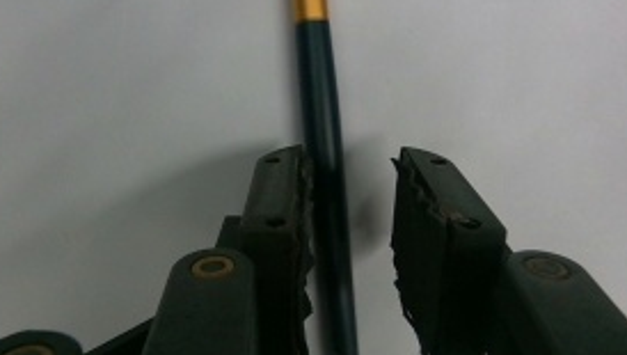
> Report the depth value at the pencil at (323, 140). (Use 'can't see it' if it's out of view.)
approx. 10.2cm
